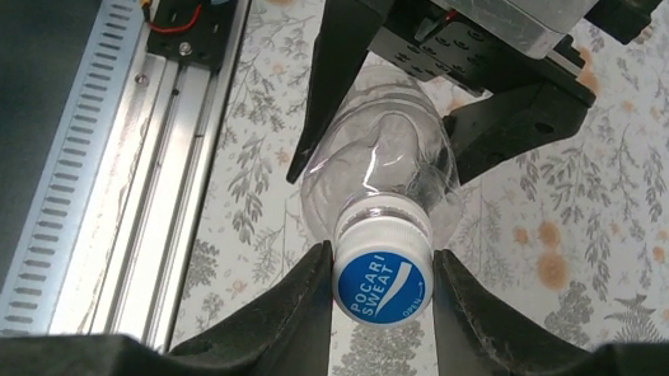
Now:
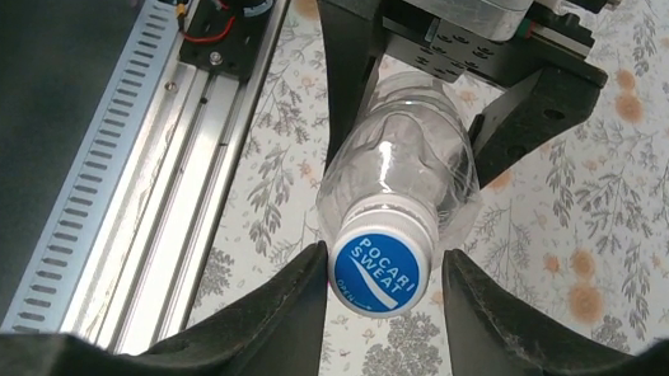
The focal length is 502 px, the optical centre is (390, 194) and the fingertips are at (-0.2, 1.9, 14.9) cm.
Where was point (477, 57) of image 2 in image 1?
[468, 63]
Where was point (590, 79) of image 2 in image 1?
[581, 98]
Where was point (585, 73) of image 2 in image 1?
[577, 92]
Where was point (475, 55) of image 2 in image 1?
[467, 60]
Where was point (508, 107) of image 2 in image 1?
[493, 115]
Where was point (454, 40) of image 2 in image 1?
[453, 44]
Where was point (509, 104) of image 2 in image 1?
[494, 113]
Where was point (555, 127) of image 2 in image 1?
[540, 139]
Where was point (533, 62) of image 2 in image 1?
[529, 76]
